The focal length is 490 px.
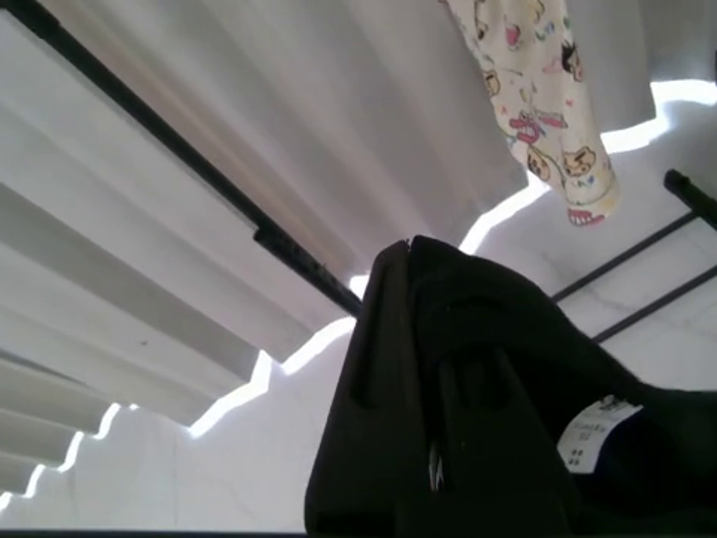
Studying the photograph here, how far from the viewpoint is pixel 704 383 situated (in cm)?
93.8

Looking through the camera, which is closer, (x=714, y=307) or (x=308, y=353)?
(x=714, y=307)

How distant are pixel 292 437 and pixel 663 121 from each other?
4.273 feet

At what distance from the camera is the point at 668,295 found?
1049mm

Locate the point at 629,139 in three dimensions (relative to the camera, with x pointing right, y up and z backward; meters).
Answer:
(0.718, 0.342, -1.268)

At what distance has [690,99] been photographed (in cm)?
122.5

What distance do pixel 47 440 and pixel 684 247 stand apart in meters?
2.056

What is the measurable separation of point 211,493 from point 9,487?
0.958 m

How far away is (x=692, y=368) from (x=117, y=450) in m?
1.715

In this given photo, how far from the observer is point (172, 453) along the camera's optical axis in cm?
155.1

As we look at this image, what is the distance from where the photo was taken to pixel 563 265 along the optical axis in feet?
3.963

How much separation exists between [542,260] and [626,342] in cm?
28.9

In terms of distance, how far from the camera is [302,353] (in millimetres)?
1478

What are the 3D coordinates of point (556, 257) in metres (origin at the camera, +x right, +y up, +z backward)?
(0.503, 0.027, -1.226)

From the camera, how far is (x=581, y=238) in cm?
121.2

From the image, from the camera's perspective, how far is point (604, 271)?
114.2cm

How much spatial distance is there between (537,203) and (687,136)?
39.1cm

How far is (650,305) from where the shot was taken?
3.465ft

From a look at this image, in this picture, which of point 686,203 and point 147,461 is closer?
point 686,203

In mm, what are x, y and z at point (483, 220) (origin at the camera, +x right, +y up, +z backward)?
(355, 136, -1379)
